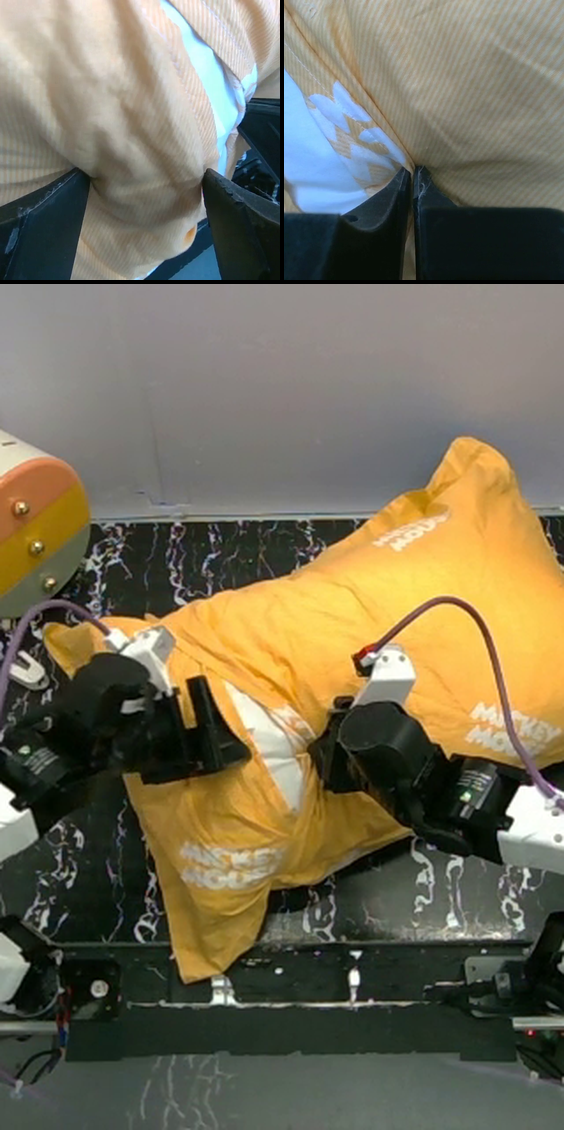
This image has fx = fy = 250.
**Question:** How far are the tips of the gripper jaws from the pillow @ <203, 70>?
(a) 23.1 cm
(b) 43.3 cm
(c) 12.3 cm
(d) 6.6 cm
**Answer:** d

